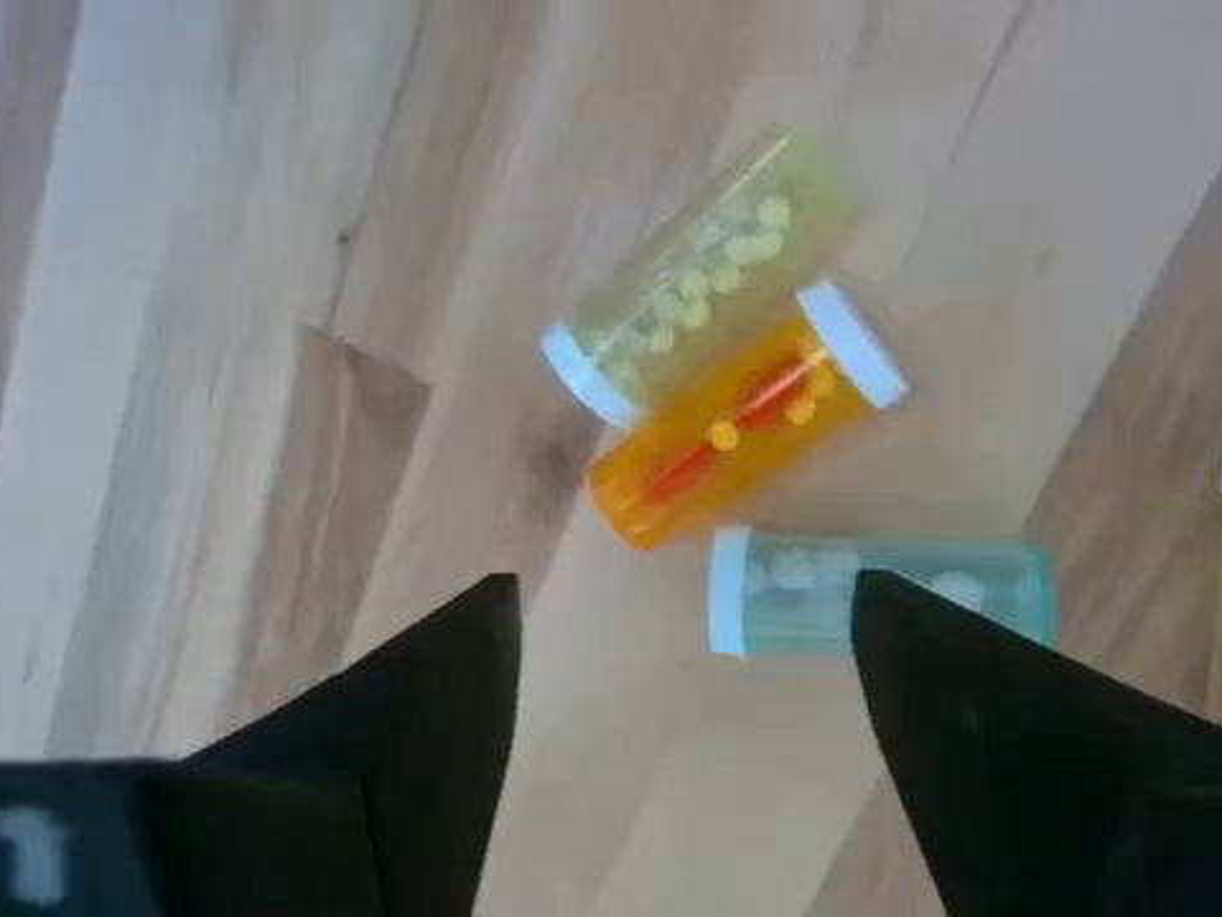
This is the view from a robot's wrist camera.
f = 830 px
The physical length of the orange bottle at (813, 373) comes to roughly 63 millimetres.
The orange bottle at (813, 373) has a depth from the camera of 164 millimetres.
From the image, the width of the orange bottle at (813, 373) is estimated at 25 millimetres.
